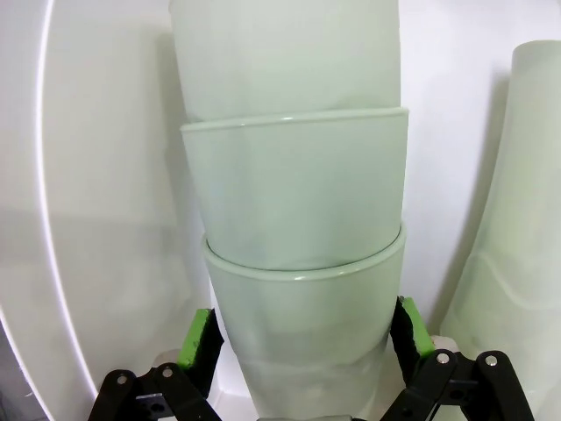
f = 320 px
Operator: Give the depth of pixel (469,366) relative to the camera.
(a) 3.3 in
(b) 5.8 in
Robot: (a)
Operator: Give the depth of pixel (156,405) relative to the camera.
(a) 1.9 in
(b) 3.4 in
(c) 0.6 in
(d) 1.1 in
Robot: (b)
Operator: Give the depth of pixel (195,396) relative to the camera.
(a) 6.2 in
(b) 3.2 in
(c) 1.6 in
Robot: (b)
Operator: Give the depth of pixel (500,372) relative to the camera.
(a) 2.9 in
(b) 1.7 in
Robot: (a)
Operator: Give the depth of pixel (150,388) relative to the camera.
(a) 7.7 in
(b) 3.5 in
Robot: (b)
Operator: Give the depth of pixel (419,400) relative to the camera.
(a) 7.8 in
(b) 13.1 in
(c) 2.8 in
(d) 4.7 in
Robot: (c)
